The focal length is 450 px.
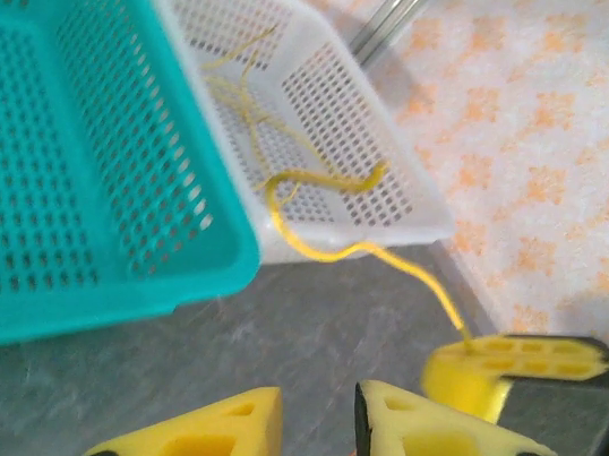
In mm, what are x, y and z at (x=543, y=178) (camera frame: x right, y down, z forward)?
(312, -65, 572)

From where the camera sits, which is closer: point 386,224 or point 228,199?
point 228,199

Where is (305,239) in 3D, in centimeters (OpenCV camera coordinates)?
(0.0, 0.7, 28.2)

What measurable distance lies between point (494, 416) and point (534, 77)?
54.7cm

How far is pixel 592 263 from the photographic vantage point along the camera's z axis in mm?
540

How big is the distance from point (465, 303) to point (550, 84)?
0.989 ft

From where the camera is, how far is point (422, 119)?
2.224 ft

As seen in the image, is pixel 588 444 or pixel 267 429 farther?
pixel 588 444

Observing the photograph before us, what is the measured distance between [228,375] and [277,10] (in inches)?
16.68

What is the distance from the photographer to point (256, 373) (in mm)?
327

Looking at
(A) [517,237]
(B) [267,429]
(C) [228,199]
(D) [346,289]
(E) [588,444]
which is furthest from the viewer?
(A) [517,237]

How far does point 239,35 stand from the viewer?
0.530 m

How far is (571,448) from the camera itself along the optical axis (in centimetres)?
13.8

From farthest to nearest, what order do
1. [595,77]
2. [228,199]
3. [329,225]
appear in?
1. [595,77]
2. [329,225]
3. [228,199]

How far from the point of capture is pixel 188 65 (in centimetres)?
31.3

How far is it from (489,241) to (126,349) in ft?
1.675

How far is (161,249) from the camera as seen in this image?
11.06 inches

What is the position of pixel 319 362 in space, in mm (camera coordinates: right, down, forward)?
(13, 114, 372)

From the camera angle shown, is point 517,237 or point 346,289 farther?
point 517,237

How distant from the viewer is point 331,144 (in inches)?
20.93

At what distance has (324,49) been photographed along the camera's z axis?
55.7 cm

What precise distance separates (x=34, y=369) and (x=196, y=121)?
17.0 cm

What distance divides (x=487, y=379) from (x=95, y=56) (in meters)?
0.350
